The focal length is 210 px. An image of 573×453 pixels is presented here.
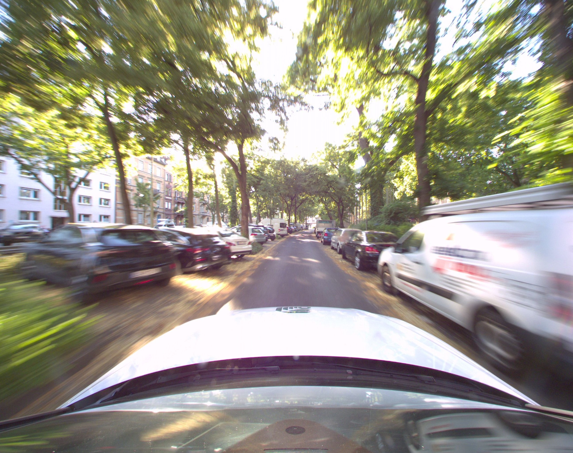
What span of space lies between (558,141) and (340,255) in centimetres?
839

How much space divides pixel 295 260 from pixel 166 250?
6007 mm

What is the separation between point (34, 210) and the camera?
26994mm

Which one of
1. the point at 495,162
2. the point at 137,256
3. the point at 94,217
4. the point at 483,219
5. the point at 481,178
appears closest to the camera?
the point at 483,219

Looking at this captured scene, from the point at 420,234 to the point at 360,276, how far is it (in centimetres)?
305

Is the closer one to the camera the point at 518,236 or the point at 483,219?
the point at 518,236

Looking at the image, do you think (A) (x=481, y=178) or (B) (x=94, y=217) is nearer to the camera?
(A) (x=481, y=178)

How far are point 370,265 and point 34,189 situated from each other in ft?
133

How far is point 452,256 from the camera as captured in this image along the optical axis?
10.0 ft

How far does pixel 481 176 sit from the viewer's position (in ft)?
96.9

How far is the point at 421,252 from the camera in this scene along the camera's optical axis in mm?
3773

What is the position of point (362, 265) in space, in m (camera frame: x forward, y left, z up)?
(7.58, -2.56, -1.41)

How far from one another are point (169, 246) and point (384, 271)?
5208mm

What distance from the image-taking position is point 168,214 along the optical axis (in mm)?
52754

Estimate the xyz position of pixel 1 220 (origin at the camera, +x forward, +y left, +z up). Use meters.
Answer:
(24.35, 32.81, 0.54)

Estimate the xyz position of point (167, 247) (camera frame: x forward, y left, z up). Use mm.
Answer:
(5025, 2888, -519)

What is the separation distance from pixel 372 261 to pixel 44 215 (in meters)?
40.8

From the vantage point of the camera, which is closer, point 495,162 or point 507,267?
point 507,267

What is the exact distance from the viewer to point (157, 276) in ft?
15.2

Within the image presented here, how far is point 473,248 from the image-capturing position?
276 centimetres

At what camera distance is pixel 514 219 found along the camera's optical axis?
2342 mm

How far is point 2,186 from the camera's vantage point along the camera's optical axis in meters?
24.3

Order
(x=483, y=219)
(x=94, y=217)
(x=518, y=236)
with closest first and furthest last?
(x=518, y=236), (x=483, y=219), (x=94, y=217)
